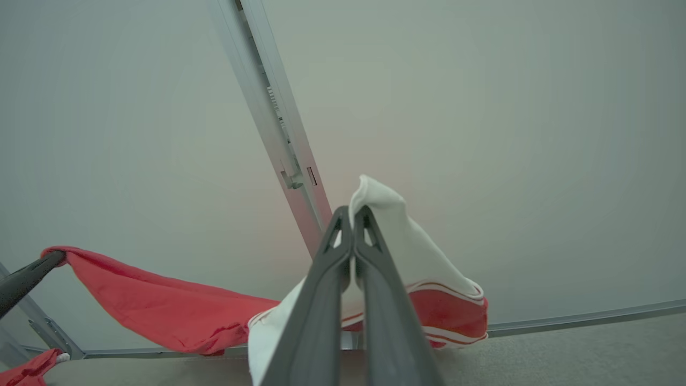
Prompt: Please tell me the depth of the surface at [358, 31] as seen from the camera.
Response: 37.1 centimeters

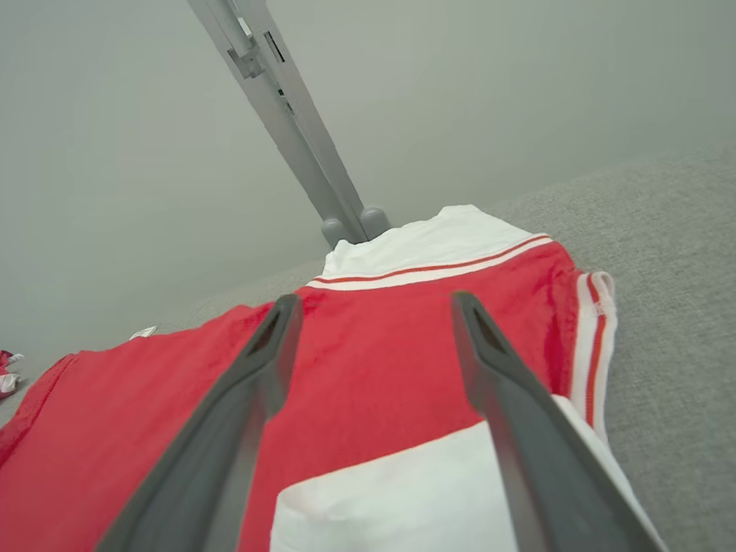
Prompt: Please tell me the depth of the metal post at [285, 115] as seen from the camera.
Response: 50.5 centimeters

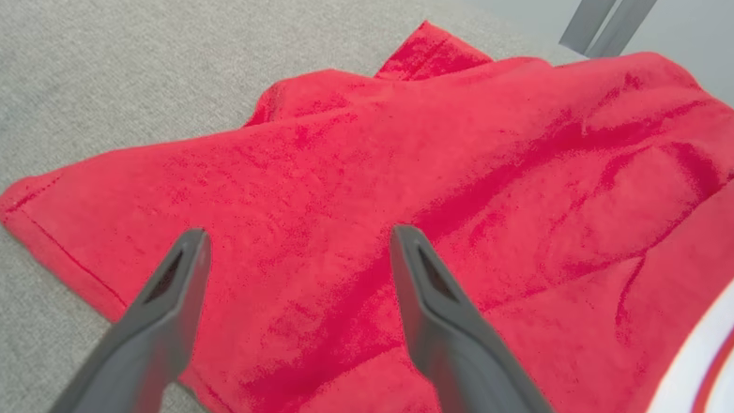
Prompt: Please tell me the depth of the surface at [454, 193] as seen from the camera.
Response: 19.7 centimeters

